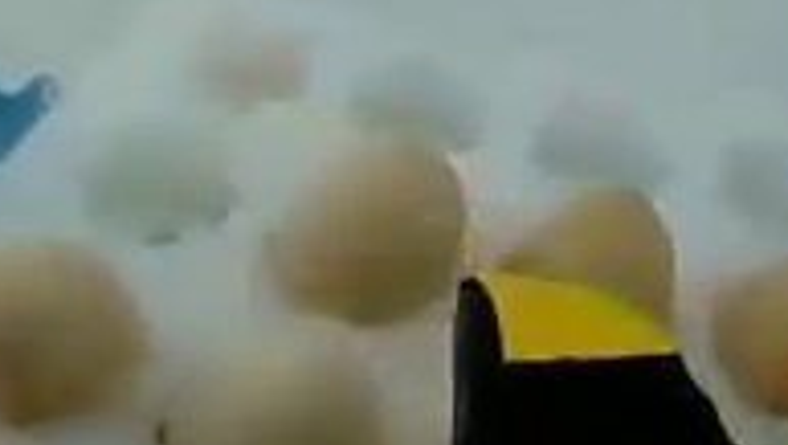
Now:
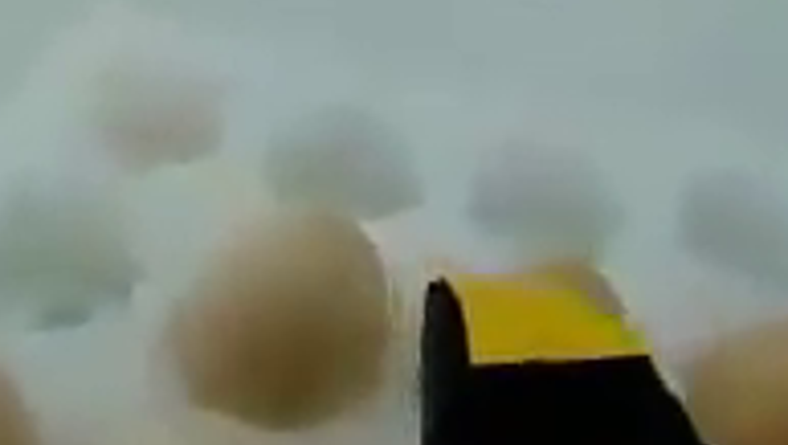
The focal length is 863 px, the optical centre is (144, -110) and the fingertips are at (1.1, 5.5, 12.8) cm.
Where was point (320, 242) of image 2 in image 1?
[398, 174]
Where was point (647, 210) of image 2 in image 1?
[691, 166]
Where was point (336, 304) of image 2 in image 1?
[412, 228]
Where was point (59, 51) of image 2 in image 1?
[154, 4]
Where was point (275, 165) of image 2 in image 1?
[357, 107]
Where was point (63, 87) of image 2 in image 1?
[160, 37]
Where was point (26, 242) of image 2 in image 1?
[134, 171]
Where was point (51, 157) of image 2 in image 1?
[152, 99]
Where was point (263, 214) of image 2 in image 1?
[347, 149]
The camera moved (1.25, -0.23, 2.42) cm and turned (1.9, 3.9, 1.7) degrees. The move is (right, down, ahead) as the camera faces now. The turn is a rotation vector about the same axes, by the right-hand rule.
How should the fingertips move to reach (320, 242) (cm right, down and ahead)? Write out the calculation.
In image 1: (398, 174)
Lens distortion: too large to triangulate
Estimated depth ≈ 14.9 cm
Right of the camera ≈ 3.3 cm
Down from the camera ≈ 6.6 cm
From the fingertips = (right, down, depth) - fingertips = (3.3, 6.6, 14.9) - (1.1, 5.5, 12.8) = (2.2, 1.1, 2.1) cm
Between the fingers? no
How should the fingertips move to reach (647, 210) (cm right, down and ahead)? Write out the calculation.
In image 1: (691, 166)
Lens distortion: too large to triangulate
Estimated depth ≈ 17.4 cm
Right of the camera ≈ 12.2 cm
Down from the camera ≈ 7.8 cm
From the fingertips = (right, down, depth) - fingertips = (12.2, 7.8, 17.4) - (1.1, 5.5, 12.8) = (11.1, 2.3, 4.6) cm
Between the fingers? no
